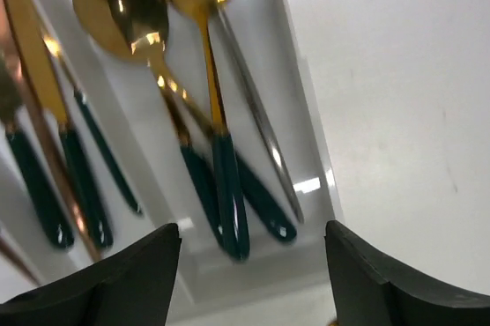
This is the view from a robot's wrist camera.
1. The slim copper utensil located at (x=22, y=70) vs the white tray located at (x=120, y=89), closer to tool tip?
the white tray
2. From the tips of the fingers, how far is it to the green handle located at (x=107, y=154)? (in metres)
about 0.106 metres
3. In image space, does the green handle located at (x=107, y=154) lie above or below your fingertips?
above
